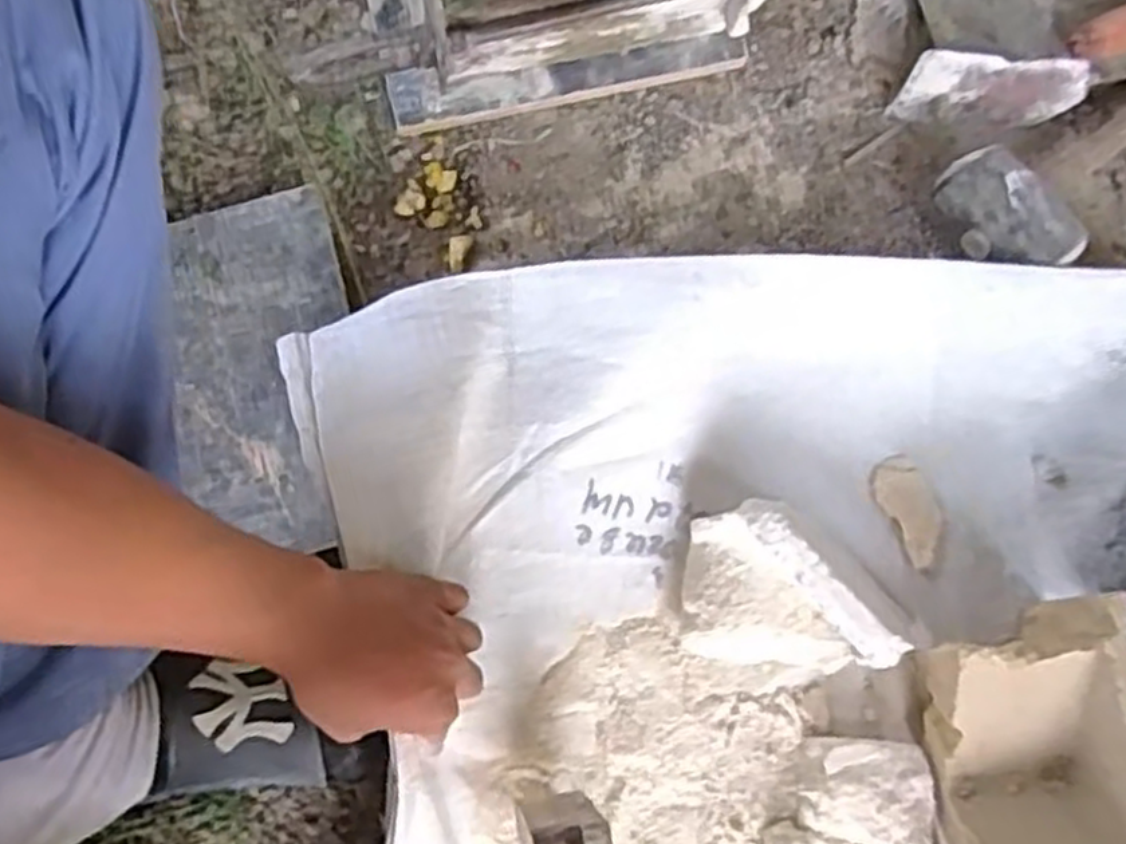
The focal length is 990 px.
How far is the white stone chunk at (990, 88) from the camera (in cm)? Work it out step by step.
Edges: (901, 86), (1088, 92)
Actual size ~ 12.8 cm
Size in the image = sqrt((1088 - 901)**2 + (92 - 86)**2) = 187 px
Depth = focal length * actual size / size in the image = 990 * 12.8 / 187 = 67.8 cm
